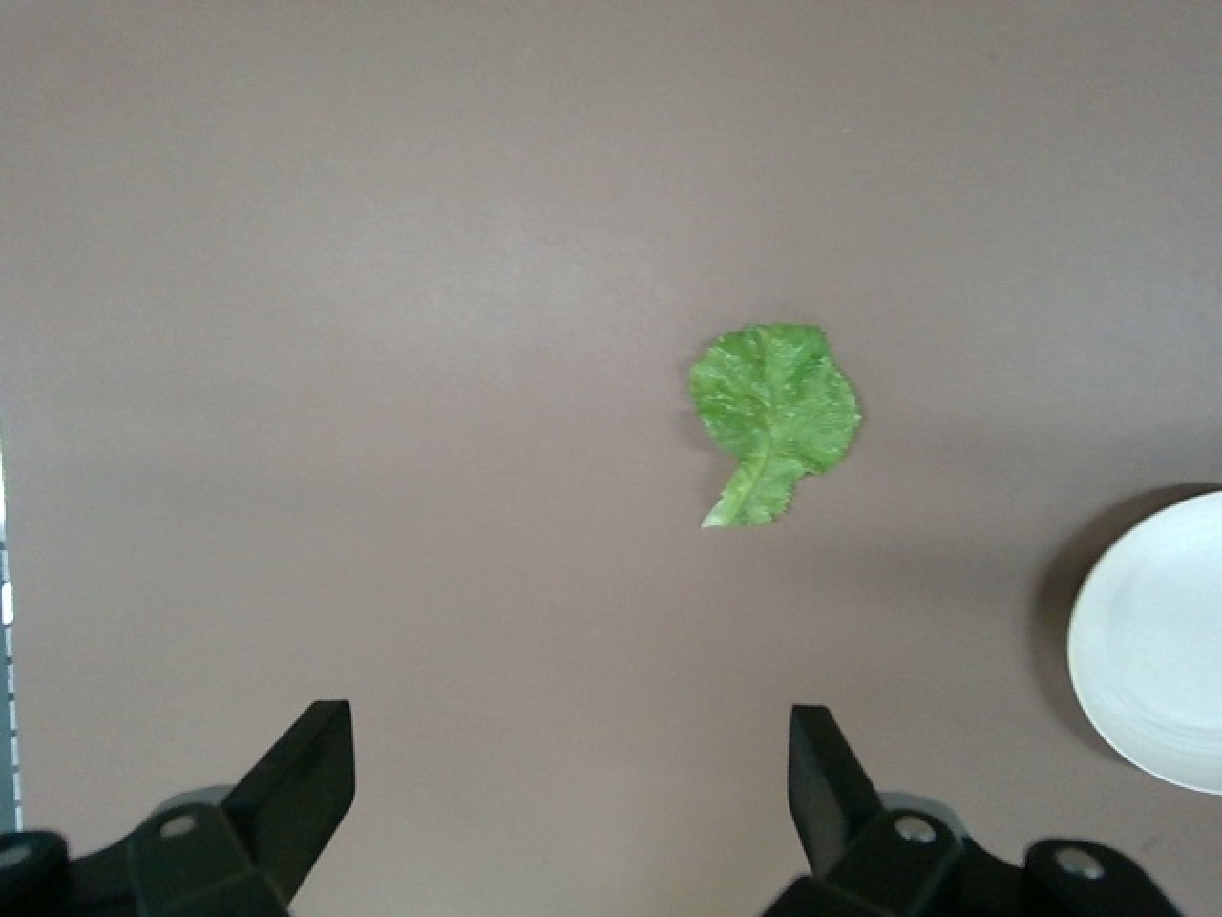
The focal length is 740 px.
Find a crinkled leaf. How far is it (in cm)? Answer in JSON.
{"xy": [774, 400], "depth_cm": 56.1}
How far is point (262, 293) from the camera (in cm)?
62.8
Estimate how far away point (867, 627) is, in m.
0.58
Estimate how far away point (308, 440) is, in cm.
64.2
